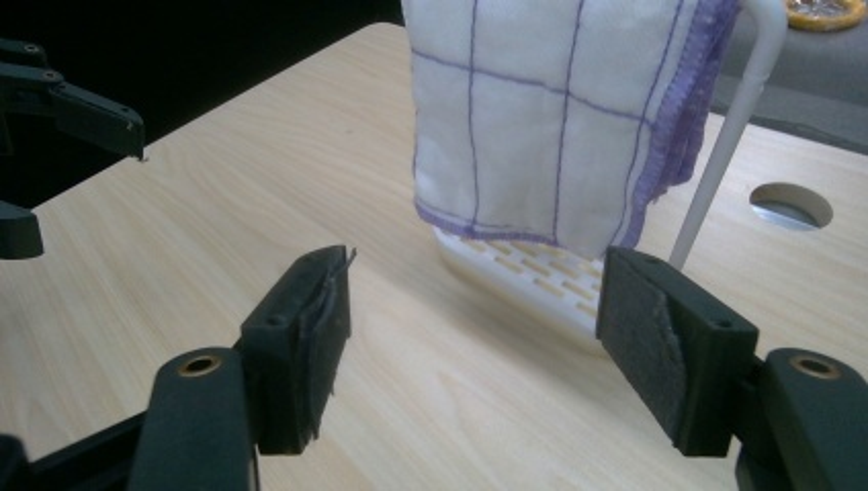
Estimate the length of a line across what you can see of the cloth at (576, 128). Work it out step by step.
True size ≈ 13.2 cm
Edges: (416, 128), (703, 128)
Size in the image = 703 − 416 = 287 px
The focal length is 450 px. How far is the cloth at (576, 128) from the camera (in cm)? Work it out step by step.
Distance from the camera = focal length × true size / size in the image = 450 × 13.2 / 287 = 20.7 cm
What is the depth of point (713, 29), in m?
0.138
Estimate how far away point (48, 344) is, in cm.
32.9
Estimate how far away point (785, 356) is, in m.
0.065
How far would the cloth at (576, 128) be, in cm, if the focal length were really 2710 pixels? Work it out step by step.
Distance from the camera = focal length × true size / size in the image = 2710 × 13.2 / 287 = 124.6 cm
